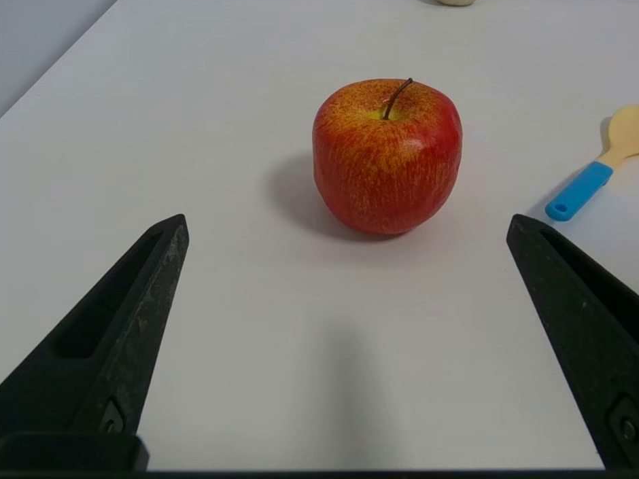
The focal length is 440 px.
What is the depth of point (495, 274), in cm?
22.7
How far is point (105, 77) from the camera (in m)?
0.383
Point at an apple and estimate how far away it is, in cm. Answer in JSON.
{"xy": [386, 160], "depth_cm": 19.7}
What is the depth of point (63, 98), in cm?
35.7
